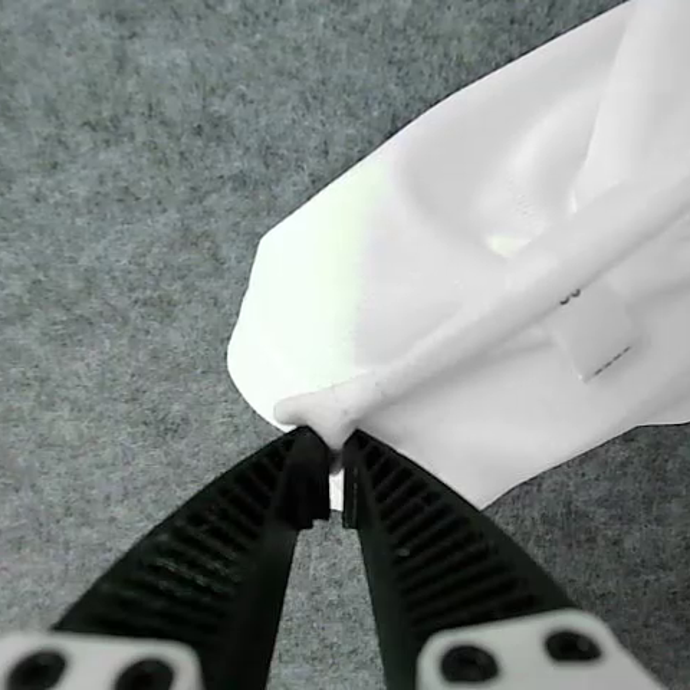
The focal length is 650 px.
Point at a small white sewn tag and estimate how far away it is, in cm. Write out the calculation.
Position in the image: (591, 327)
Edge pixels: (562, 349), (624, 306)
Span in pixels = sqrt((624 - 562)**2 + (349 - 306)**2) = 75 px
Real span ~ 1.7 cm
Distance = focal length * real span / span in pixels = 650 * 1.7 / 75 = 14.7 cm
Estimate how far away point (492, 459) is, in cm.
16.3
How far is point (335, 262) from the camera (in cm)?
15.4
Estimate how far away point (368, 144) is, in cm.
16.0
